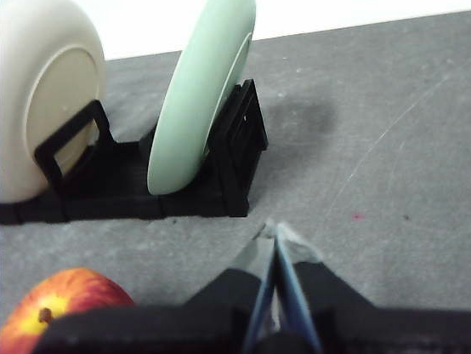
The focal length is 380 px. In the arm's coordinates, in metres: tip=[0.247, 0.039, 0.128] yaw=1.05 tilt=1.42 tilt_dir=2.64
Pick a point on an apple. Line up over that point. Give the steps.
Apple: at (76, 289)
Where the gripper would land: below the picture
Gap right in the picture ≈ -0.118 m
Gap up in the picture ≈ 0.043 m
Picture right, in the arm's axes = (cos(yaw), sin(yaw)) = (cos(1.05), sin(1.05)) = (0.498, 0.867)
Picture up, in the arm's axes = (-sin(yaw), cos(yaw)) = (-0.867, 0.498)
Move = gap right * picture right + gap up * picture up = -0.118 * (0.498, 0.867) + 0.043 * (-0.867, 0.498) = (-0.096, -0.081) m
Goal = tip + move = (0.247, 0.039) + (-0.096, -0.081) = (0.151, -0.042) m
Distance to move = sqrt((-0.096)^2 + (-0.081)^2) = 0.126 m
Lined up already (within 0.02 m)? 0.126 >= 0.02, so no
